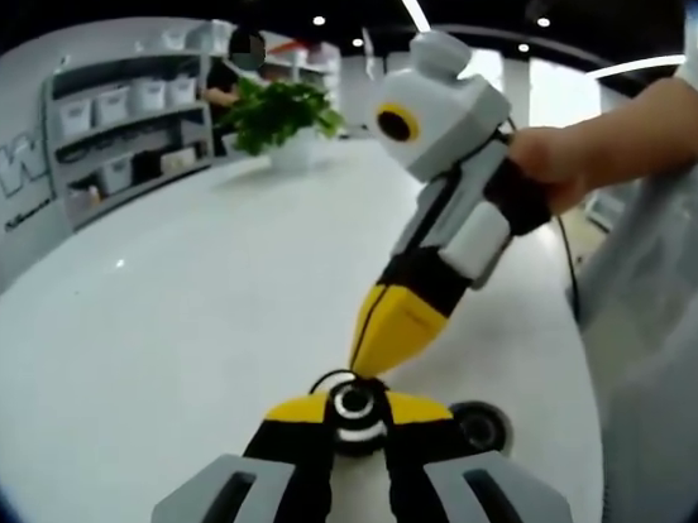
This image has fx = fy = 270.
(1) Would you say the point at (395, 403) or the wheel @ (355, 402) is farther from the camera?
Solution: The wheel @ (355, 402)
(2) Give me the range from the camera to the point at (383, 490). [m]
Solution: 0.090 m
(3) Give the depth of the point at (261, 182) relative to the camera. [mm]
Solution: 657 mm
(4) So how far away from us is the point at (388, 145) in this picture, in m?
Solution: 0.157 m
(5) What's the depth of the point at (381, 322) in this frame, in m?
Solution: 0.109 m
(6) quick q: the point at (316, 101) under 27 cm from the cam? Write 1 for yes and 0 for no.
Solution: 0
